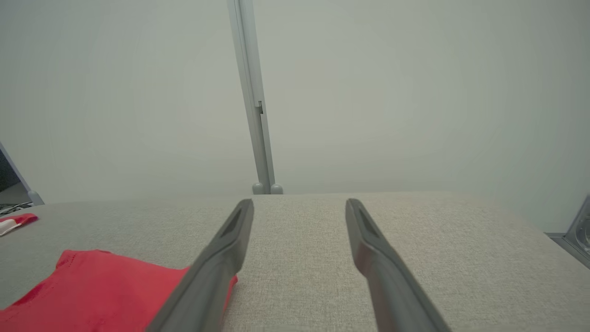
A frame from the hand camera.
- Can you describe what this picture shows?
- Two grey gripper fingers reach over a light grey fabric-like surface with red cloth at the left, in front of a pale wall with a metal post.
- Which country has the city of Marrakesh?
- Morocco
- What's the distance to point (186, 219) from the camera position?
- 15.0 inches
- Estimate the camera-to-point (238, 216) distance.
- 3.7 inches
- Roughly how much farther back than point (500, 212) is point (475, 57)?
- 6.7 inches
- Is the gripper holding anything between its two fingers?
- No, there is nothing between the gripper's fingers.
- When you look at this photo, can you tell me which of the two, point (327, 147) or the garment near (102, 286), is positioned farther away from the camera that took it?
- point (327, 147)
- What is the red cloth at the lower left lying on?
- The grey, fabric-like surface
